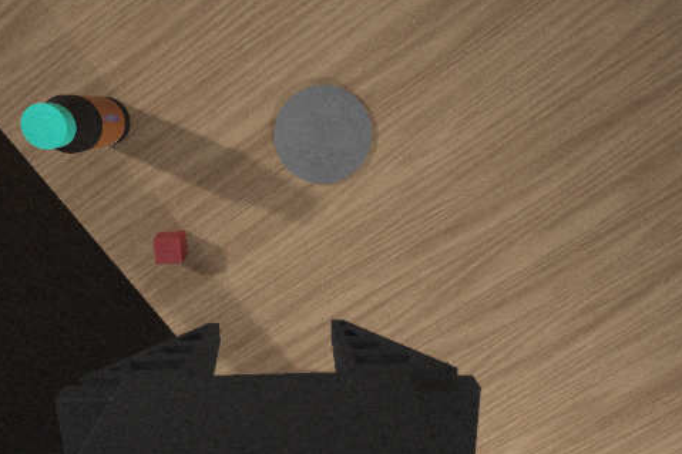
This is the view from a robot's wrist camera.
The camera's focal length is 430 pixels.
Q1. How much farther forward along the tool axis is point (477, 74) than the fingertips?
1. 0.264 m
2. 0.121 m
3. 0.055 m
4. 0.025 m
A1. 1

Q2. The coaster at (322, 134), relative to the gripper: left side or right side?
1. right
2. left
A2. 1

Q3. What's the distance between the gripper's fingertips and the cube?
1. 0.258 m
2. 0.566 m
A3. 1

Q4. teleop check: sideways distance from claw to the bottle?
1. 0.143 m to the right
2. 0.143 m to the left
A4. 2

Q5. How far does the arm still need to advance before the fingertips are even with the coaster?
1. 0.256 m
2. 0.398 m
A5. 1

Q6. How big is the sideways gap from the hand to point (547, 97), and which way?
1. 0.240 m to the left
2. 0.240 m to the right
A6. 2

